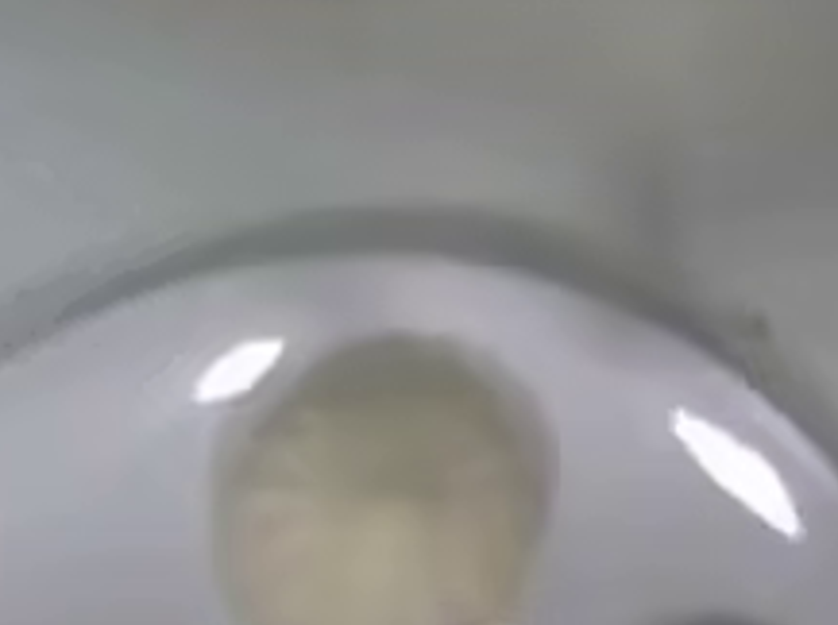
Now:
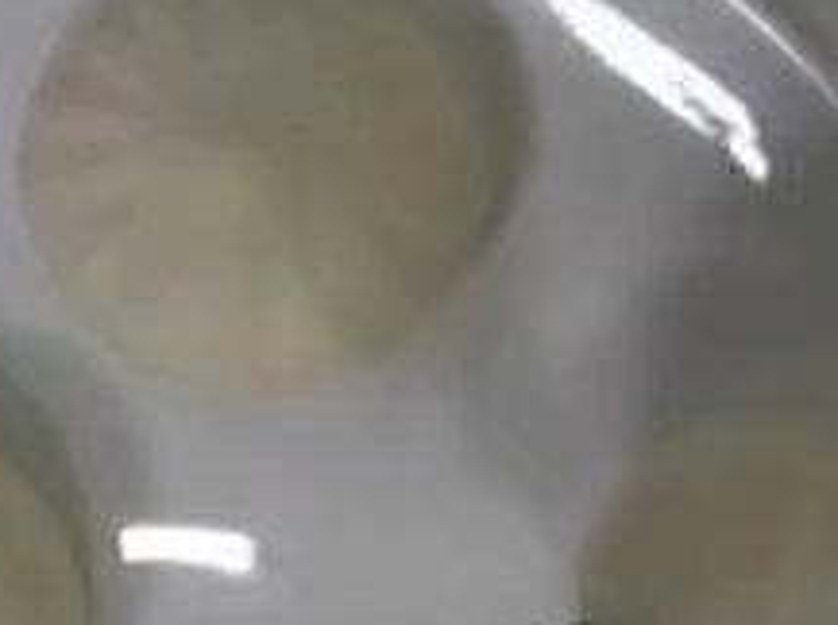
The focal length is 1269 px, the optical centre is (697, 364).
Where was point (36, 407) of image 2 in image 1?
out of view
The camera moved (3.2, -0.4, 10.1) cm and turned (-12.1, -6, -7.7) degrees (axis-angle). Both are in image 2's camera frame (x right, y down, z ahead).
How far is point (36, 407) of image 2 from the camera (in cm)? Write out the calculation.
Match in image 1: out of view, so can't triangulate
Depth: about 24.0 cm
